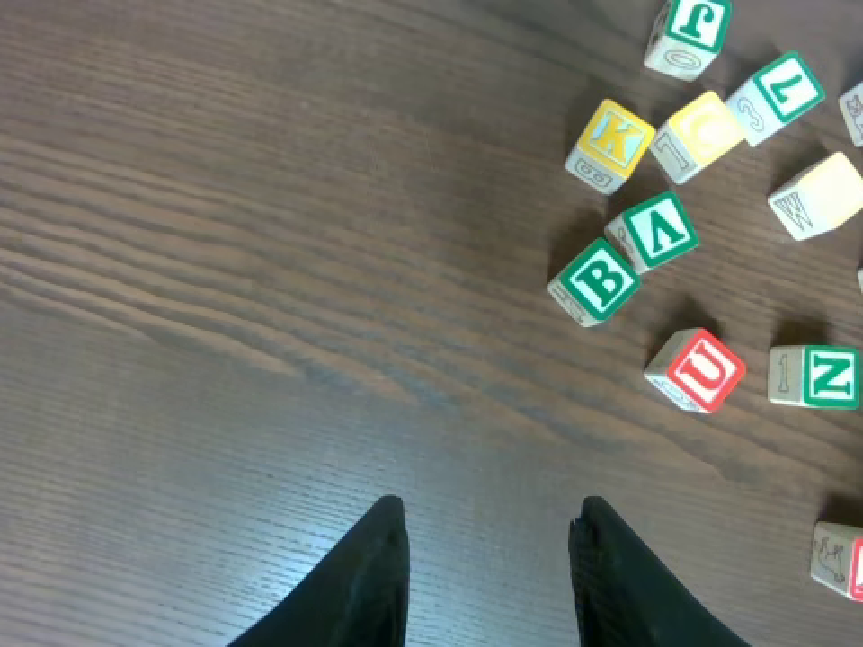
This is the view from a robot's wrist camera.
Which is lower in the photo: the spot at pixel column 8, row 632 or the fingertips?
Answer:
In the photo, the spot at pixel column 8, row 632 appears lower than the fingertips.
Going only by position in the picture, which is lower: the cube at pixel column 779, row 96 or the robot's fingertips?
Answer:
The robot's fingertips are lower in the picture.
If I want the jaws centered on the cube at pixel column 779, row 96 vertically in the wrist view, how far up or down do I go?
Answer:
Nudge it 1.9 inches up.
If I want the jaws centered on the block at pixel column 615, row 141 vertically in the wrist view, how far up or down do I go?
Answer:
Nudge it 1.1 inches up.
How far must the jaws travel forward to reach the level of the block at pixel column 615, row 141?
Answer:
It's 8.7 inches.
